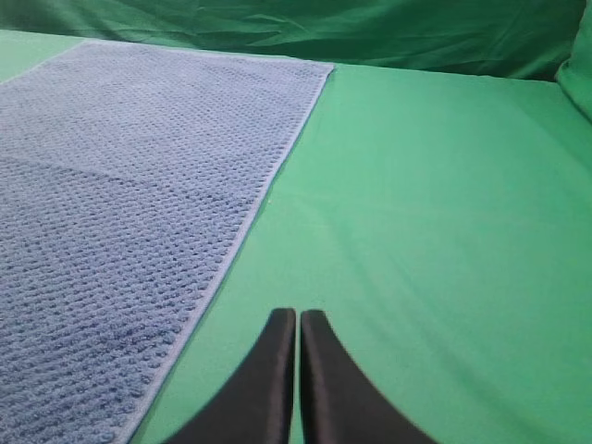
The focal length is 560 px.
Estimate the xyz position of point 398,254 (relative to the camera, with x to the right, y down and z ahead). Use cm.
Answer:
(8.2, 1.3, 41.3)

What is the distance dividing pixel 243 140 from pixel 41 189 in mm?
195

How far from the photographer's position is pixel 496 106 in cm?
65.6

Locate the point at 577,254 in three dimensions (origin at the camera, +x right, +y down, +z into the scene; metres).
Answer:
(0.216, 0.013, 0.420)

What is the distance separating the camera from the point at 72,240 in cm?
40.2

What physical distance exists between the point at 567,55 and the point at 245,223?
596mm

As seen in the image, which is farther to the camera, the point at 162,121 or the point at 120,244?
the point at 162,121

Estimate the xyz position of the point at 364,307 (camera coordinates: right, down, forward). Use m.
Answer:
(0.051, 0.045, 0.363)

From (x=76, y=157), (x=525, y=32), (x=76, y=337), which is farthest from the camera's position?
(x=525, y=32)

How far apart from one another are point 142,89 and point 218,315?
1.315 feet

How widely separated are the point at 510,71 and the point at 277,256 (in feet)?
1.91

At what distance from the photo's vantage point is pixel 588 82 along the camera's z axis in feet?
2.13

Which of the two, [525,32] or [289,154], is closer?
[289,154]

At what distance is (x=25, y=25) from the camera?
0.95 m

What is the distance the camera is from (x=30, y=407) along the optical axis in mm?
291

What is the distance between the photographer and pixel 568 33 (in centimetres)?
76.1

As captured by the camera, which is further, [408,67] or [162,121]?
[408,67]

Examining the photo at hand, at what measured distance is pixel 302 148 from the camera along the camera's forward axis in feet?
1.79

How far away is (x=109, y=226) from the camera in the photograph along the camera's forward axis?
1.365 ft

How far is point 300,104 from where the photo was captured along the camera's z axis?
25.31 inches

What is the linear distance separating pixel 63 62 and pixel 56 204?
0.36 meters

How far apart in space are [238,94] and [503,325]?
0.42 metres

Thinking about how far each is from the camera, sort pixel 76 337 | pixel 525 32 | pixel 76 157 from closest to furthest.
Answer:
pixel 76 337, pixel 76 157, pixel 525 32
